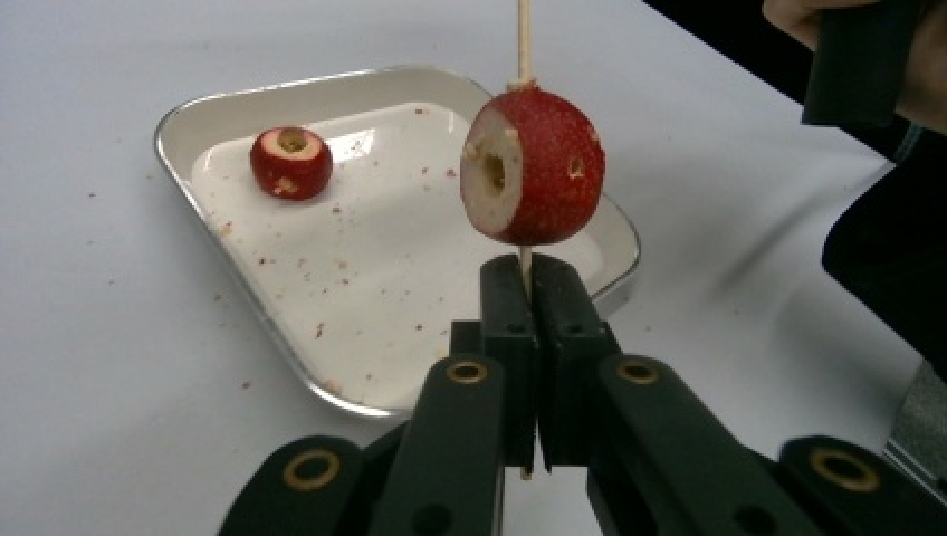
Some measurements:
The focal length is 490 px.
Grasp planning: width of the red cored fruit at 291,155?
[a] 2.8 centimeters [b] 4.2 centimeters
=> [a] 2.8 centimeters
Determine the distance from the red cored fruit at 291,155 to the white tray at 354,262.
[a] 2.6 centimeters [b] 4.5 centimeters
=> [b] 4.5 centimeters
